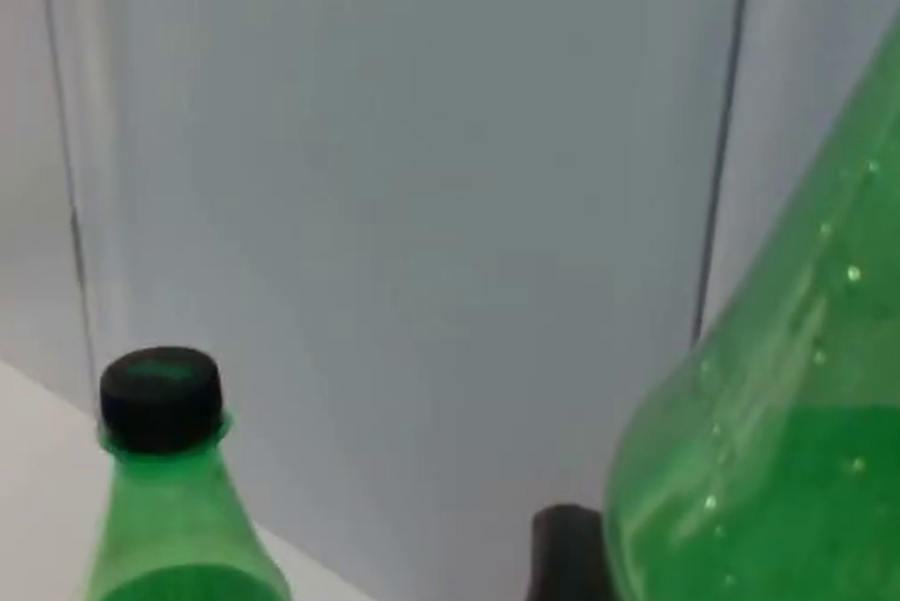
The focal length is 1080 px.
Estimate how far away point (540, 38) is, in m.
0.390
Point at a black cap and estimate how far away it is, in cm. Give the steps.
Pixel: (161, 396)
Edge pixels: (100, 401), (221, 401)
Apparent size = 221 − 100 = 121 px
Actual size ≈ 2.9 cm
Distance = focal length × actual size ÷ apparent size = 1080 × 2.9 ÷ 121 = 25.9 cm
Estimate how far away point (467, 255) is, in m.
0.444
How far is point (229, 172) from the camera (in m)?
0.532
